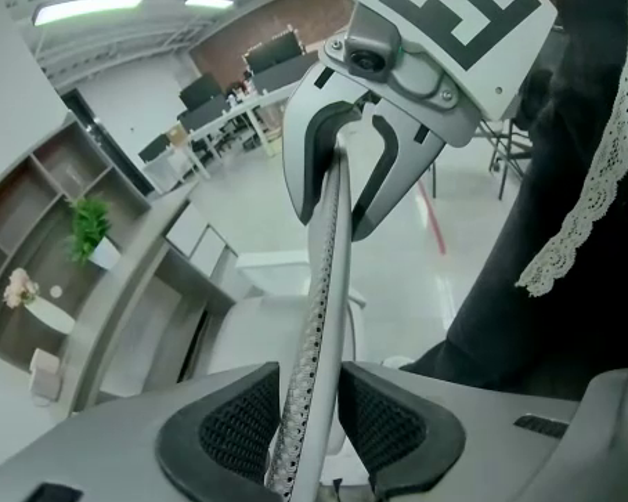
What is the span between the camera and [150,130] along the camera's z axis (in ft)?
9.801

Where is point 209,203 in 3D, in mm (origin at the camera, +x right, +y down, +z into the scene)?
(-1290, -599, 2393)

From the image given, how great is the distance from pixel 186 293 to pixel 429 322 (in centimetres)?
119.7

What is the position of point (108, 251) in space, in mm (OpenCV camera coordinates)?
(-762, -11, 578)

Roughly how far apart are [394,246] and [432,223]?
0.278 m

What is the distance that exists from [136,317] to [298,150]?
1133 millimetres

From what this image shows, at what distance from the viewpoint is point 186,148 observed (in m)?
2.691

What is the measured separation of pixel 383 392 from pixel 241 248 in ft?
5.436

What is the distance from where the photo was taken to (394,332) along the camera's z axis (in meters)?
0.833

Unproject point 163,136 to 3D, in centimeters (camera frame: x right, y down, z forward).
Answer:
(-221.2, -176.1, 249.1)

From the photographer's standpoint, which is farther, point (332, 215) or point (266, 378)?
point (332, 215)

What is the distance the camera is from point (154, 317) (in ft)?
2.821

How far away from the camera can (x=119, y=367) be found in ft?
2.122

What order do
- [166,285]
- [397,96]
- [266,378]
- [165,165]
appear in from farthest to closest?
[165,165]
[166,285]
[397,96]
[266,378]

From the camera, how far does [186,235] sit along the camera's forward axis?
746mm

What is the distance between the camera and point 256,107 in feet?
7.509

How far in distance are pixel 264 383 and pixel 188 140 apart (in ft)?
11.295

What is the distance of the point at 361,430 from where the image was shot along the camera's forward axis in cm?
7.1

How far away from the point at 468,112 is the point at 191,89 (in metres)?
3.277

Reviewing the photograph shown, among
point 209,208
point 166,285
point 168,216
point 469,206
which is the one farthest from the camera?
point 209,208

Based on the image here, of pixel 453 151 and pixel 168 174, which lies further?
pixel 168 174

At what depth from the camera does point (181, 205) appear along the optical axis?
72.1 cm

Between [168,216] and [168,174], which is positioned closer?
[168,216]
